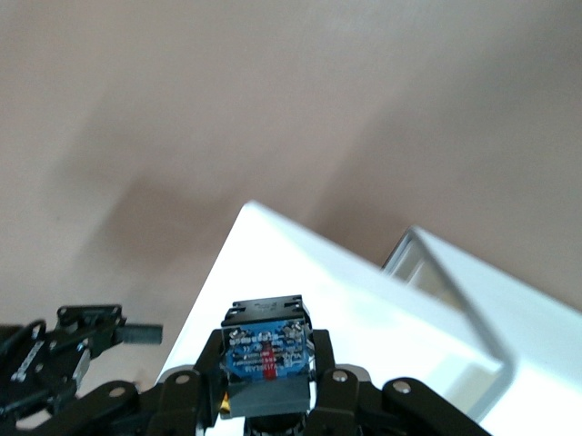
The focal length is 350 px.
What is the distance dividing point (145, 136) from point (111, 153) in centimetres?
5.7

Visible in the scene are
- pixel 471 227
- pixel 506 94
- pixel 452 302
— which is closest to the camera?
pixel 452 302

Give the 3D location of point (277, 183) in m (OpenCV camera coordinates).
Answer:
(-0.021, -0.050, 0.480)

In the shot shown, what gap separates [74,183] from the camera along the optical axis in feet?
1.660

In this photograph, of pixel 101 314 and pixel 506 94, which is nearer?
pixel 101 314

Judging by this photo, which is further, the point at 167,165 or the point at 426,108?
the point at 167,165

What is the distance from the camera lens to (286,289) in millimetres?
285

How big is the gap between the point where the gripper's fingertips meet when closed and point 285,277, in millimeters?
119

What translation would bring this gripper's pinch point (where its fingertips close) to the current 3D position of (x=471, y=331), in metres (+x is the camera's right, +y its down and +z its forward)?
(0.137, 0.020, 0.082)

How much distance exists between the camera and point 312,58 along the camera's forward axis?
0.428 meters

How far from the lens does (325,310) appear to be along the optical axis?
0.284 meters

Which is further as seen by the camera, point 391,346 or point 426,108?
point 426,108

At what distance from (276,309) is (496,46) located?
0.424 meters

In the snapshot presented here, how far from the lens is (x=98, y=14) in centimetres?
43.5

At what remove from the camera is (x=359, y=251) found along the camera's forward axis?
19.60 inches

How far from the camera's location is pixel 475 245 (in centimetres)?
48.0

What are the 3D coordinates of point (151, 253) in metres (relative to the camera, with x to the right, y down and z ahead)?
(-0.214, 0.052, 0.529)

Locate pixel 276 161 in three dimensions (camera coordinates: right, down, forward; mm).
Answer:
(-22, -78, 471)

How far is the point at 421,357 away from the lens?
27.1cm

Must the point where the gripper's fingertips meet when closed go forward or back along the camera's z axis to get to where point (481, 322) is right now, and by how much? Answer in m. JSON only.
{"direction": "forward", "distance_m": 0.090}

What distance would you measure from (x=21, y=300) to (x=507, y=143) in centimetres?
76.9

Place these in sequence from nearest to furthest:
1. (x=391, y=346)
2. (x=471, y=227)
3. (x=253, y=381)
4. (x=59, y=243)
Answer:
(x=253, y=381) < (x=391, y=346) < (x=471, y=227) < (x=59, y=243)

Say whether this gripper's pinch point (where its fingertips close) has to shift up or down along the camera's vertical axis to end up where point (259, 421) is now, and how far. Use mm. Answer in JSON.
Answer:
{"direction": "down", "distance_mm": 24}

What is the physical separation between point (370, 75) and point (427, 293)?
26.5 cm

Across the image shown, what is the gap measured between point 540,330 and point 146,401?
322 millimetres

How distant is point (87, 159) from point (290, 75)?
0.307 meters

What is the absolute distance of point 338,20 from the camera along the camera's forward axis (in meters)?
0.412
